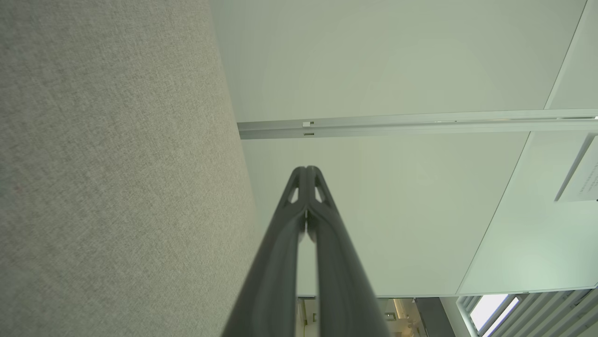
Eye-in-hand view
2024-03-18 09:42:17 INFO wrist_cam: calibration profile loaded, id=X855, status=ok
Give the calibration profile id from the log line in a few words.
X855

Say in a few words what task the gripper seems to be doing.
no clear task, gripper is empty

The spot at (x=197, y=142) vs the spot at (x=453, y=20): is the first one farther from the camera? Reply YES or NO.
NO.

Is the metal rail located at (x=421, y=122) less than 400 mm away from where the picture was taken? Reply YES or NO.
NO.

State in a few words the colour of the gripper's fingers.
dark grey

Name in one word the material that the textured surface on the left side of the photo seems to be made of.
fabric

Q: distance between the metal rail located at (x=421, y=122) and the spot at (x=453, y=20) in millimeters? Tell me briefly.
Roughly 272 mm in a straight line.

